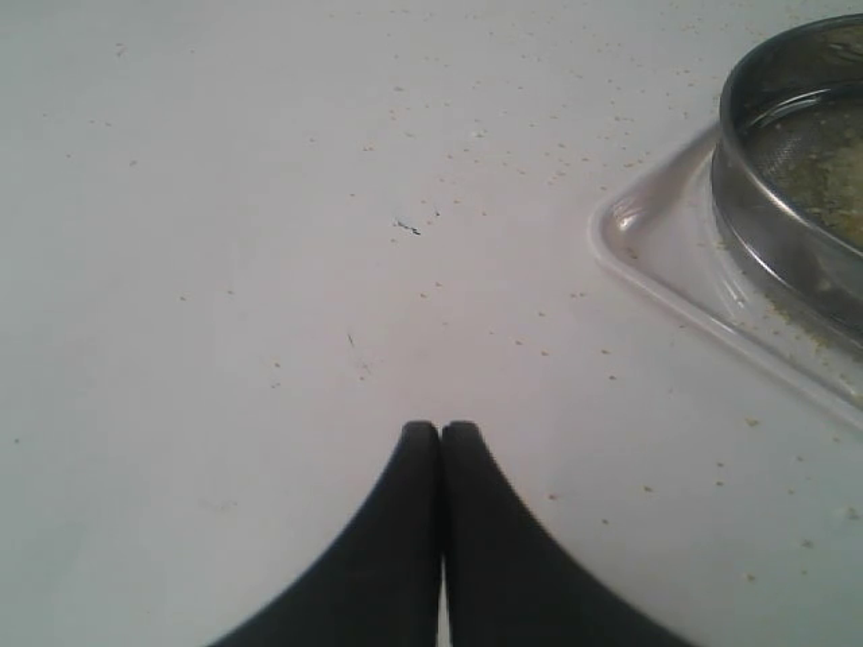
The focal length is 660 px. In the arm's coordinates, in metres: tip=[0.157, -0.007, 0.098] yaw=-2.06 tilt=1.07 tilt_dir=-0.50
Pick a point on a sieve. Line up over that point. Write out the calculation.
Sieve: pixel (786, 171)
Where the gripper would land: (428, 631)
Error right in the image ≈ 0.172 m
Error up in the image ≈ 0.200 m
Image right, in the arm's axes = (cos(yaw), sin(yaw)) = (cos(-2.06), sin(-2.06)) = (-0.470, -0.883)
Image up, in the arm's axes = (-sin(yaw), cos(yaw)) = (0.883, -0.470)
Move = error right × image right + error up × image up = 0.172 × (-0.470, -0.883) + 0.200 × (0.883, -0.470) = (0.096, -0.246) m
New position = tip + move = (0.157, -0.007) + (0.096, -0.246) = (0.253, -0.253) m
Distance to move = √(0.096² + (-0.246)²) = 0.264 m
Lined up before moving (within 0.02 m)? 0.264 ≥ 0.02, so no
